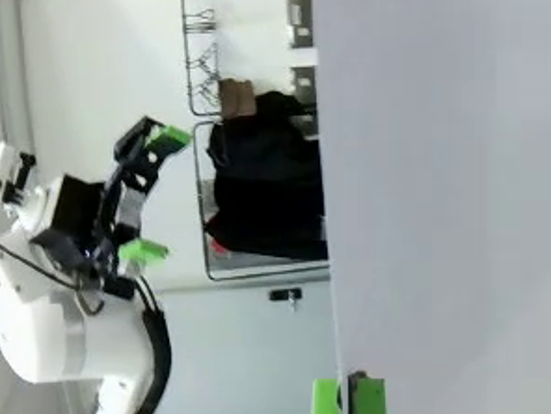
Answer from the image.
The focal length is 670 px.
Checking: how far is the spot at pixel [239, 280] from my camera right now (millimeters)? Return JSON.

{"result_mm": 4738}

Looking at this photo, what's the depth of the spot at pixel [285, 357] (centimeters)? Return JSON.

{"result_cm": 487.2}

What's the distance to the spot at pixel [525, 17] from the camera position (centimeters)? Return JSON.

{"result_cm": 15.9}

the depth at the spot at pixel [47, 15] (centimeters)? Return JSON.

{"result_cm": 414.9}

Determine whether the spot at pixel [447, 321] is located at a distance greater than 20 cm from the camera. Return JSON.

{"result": false}

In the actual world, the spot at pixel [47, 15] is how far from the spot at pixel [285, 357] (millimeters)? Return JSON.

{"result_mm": 2930}

